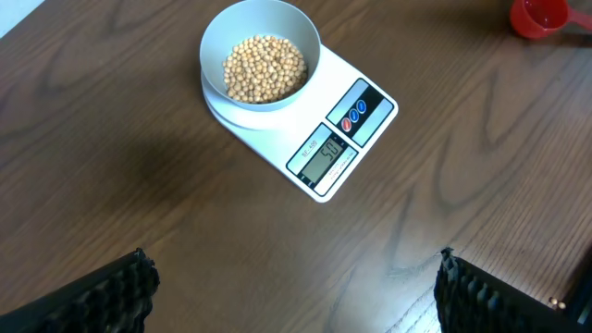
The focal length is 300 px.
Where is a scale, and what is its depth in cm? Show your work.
Pixel: (313, 137)
Opposite edges: (254, 150), (333, 53)
Span in the image = √((333 − 254)² + (150 − 53)²) = 125 px
Physical span ≈ 15.2 cm
Distance = focal length × physical span / span in the image = 300 × 15.2 / 125 = 36.5 cm
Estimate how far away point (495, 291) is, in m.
0.072
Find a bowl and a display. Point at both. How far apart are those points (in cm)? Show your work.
Bowl: pixel (262, 18), depth ≈ 32.5 cm
Display: pixel (326, 156), depth ≈ 34.0 cm
Difference in the image plane ≈ 16.6 cm
Depth difference = 34.0 − 32.5 = 1.5 cm
Total distance = √(difference in the image plane² + depth difference²) = √(16.6² + 1.5²) = 16.7 cm
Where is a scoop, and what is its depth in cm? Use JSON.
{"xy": [539, 17], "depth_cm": 39.8}
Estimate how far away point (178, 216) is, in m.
0.343
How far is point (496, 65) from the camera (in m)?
0.389
